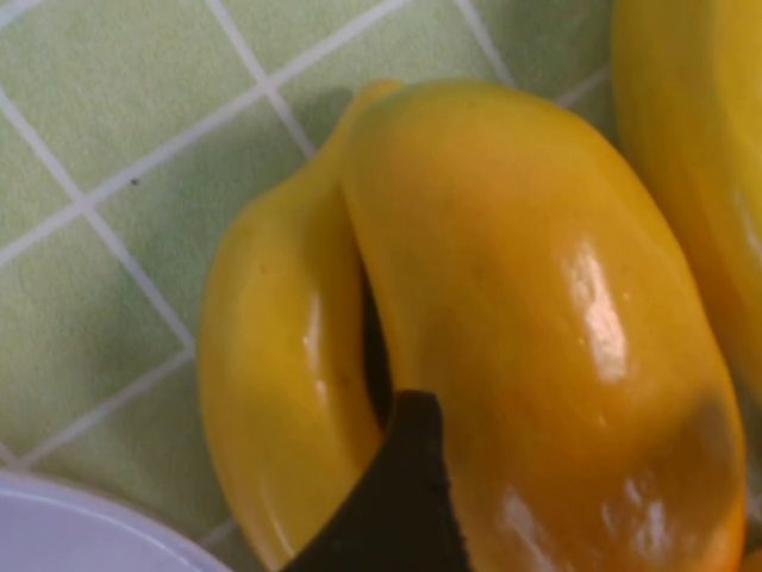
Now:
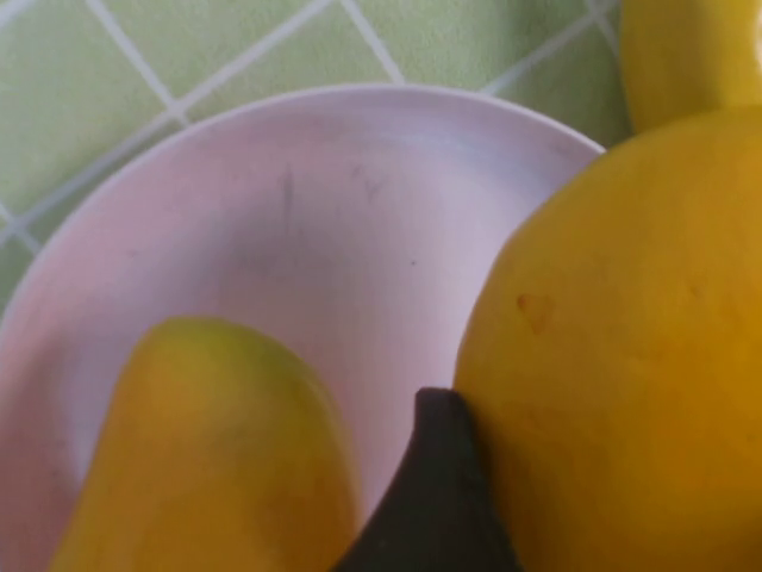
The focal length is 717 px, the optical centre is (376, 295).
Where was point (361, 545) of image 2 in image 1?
on the gripper
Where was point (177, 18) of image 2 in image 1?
out of view
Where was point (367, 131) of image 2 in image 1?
out of view
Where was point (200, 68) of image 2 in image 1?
out of view
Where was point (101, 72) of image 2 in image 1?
out of view
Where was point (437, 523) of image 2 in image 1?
on the gripper
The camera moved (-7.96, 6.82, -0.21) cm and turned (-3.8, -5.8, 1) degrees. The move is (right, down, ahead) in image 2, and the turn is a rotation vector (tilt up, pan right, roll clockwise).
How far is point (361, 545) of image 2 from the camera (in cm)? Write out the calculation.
Same point in image 1: it moves with the camera, so can't triangulate
Depth ≈ 6.8 cm
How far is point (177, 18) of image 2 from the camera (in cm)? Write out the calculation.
Same point in image 1: out of view, so can't triangulate
Depth ≈ 17.7 cm
